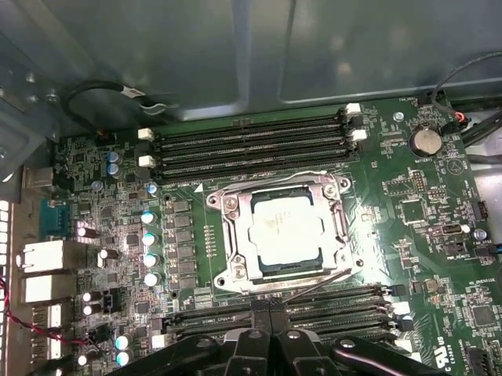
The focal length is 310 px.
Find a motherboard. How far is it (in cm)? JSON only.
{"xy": [196, 219], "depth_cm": 21.7}
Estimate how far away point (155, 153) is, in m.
0.217
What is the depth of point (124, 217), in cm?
21.8
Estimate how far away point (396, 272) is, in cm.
20.9
